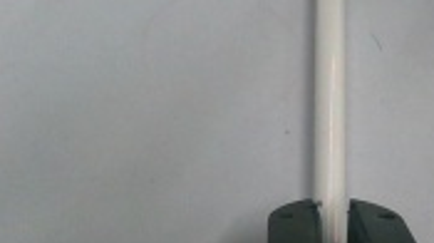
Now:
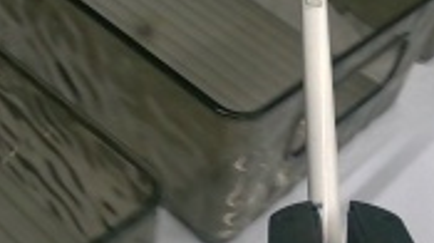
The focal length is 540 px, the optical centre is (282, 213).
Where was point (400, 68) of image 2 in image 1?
out of view
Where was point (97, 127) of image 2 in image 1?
out of view
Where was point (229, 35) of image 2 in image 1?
out of view
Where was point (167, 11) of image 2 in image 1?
out of view
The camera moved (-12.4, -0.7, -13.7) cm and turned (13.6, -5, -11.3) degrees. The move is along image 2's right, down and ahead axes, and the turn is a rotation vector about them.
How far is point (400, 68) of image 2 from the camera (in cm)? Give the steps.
Match in image 1: out of view, so can't triangulate
Depth by eye ≈ 26.2 cm
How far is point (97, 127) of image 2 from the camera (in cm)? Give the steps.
Match in image 1: out of view, so can't triangulate
Depth by eye ≈ 15.4 cm
